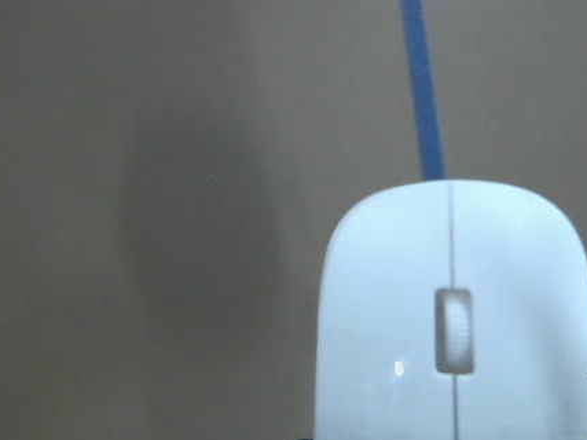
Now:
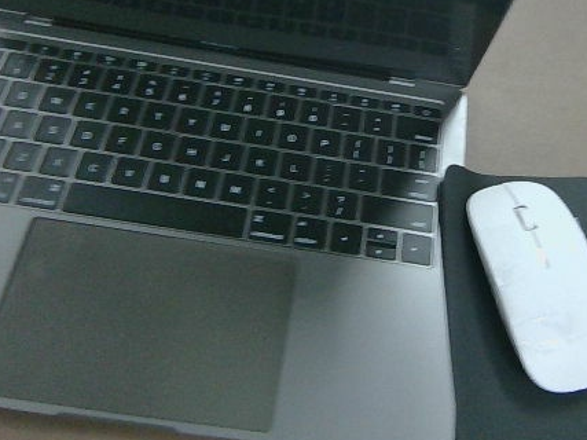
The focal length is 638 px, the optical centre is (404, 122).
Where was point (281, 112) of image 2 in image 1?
out of view
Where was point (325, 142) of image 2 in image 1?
out of view
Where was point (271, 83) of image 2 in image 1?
out of view
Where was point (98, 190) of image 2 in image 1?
out of view
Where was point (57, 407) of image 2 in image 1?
out of view
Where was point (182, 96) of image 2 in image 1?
out of view
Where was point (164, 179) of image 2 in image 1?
out of view
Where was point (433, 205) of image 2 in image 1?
out of view
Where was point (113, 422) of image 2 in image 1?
out of view
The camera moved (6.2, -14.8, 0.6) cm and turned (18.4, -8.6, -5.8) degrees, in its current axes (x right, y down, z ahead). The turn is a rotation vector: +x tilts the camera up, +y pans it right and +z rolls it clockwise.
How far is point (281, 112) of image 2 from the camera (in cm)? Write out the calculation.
Same point in image 1: out of view, so can't triangulate
Depth by eye ≈ 37.4 cm
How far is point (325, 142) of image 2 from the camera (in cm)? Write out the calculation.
Same point in image 1: out of view, so can't triangulate
Depth by eye ≈ 36.9 cm
